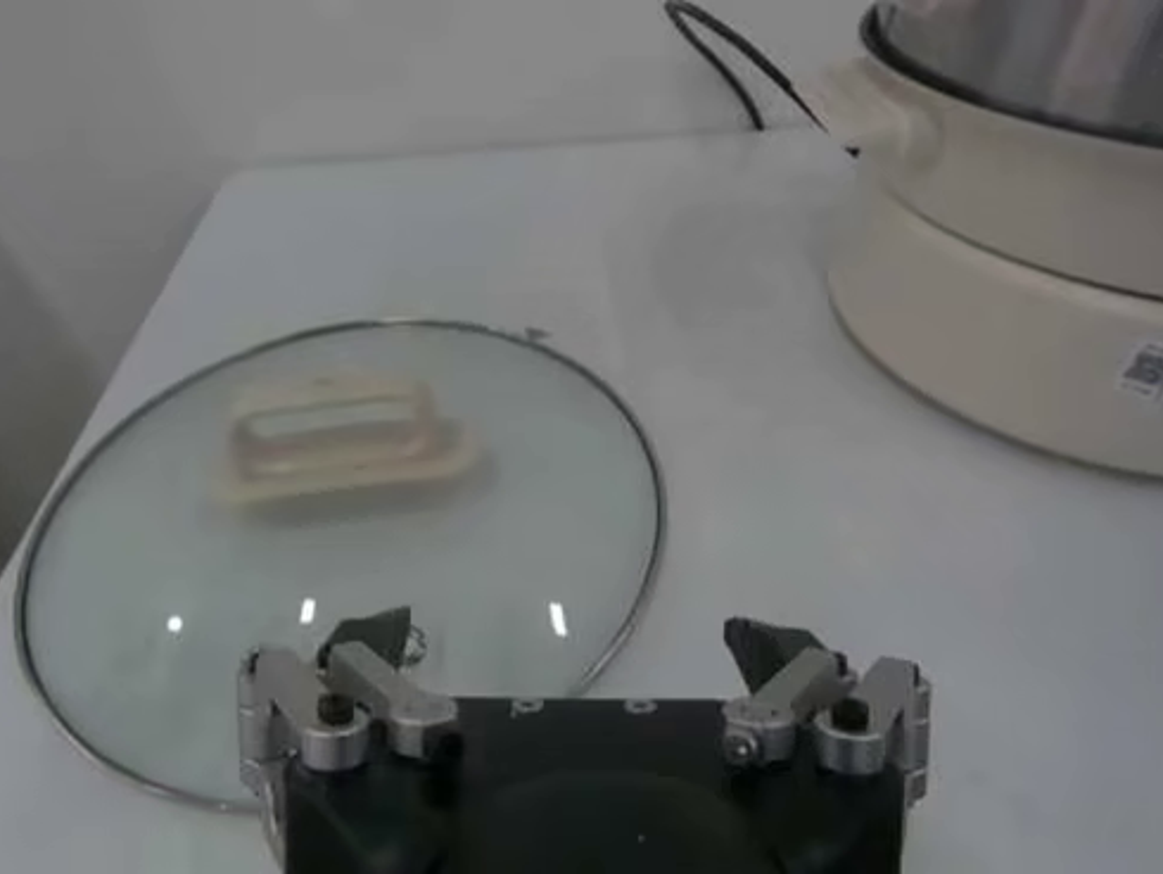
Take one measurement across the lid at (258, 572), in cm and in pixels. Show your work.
Actual span ≈ 27.7 cm
Endpoints: (22, 652), (647, 442)
Apparent span = √((647 - 22)² + (652 - 442)²) = 659 px
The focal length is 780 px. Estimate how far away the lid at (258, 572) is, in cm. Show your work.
Distance = focal length × actual span / apparent span = 780 × 27.7 / 659 = 32.8 cm
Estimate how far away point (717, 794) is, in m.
0.138
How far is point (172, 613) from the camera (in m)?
0.313
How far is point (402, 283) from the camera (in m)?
0.504
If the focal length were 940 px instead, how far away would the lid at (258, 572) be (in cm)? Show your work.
Distance = focal length × actual span / apparent span = 940 × 27.7 / 659 = 39.5 cm
